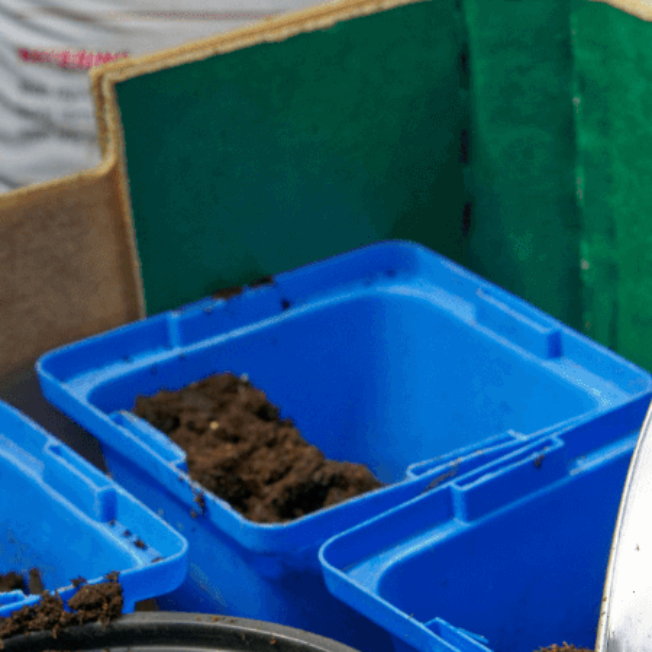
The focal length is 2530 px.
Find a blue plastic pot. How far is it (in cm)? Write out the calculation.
Location: (349, 397)
Opposite edges: (109, 467), (616, 355)
Size in the image = √((616 − 109)² + (467 − 355)²) = 519 px
Actual size ≈ 13.3 cm
Distance = focal length × actual size / size in the image = 2530 × 13.3 / 519 = 64.8 cm
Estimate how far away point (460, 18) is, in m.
0.670
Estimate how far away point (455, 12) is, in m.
0.668
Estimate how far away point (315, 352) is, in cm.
66.8
